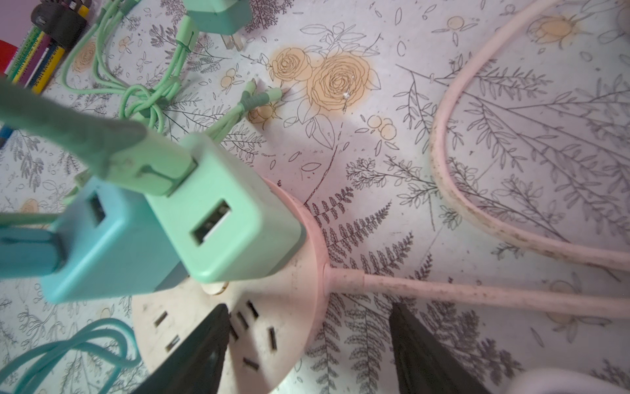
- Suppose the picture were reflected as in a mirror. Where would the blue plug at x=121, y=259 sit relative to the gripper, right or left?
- right
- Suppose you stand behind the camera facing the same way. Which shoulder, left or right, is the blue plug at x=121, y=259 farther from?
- right
